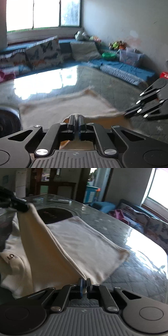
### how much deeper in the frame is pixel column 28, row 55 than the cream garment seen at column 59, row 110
4.4 feet

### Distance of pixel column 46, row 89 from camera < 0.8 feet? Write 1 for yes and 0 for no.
0

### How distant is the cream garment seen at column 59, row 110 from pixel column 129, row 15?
7.9 feet

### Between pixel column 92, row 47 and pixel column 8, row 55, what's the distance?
5.4 feet

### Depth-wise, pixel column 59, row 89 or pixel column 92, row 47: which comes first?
Pixel column 59, row 89

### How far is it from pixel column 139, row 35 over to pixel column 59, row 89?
6.9 feet

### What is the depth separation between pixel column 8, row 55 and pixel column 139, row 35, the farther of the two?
1.4 feet

